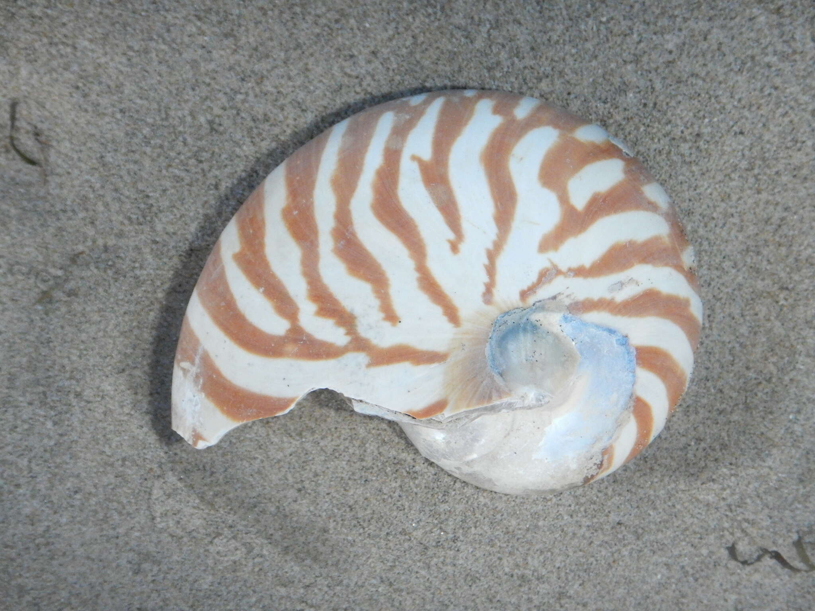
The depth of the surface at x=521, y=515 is 28.3 cm.
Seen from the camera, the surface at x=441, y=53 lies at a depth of 25.5 cm.
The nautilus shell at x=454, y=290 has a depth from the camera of 20.7 cm.
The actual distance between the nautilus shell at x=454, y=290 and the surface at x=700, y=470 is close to 14.5 cm.
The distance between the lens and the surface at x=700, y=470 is 28.3 cm.
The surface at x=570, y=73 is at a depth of 25.6 cm.
